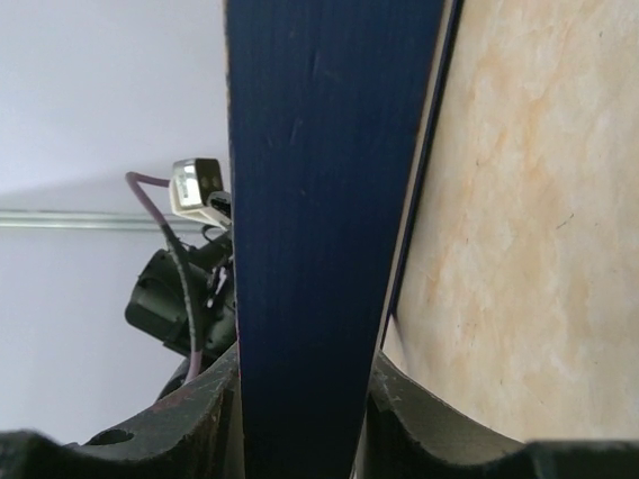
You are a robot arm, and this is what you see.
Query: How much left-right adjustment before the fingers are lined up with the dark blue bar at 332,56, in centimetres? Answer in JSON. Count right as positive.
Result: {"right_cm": 0.6}
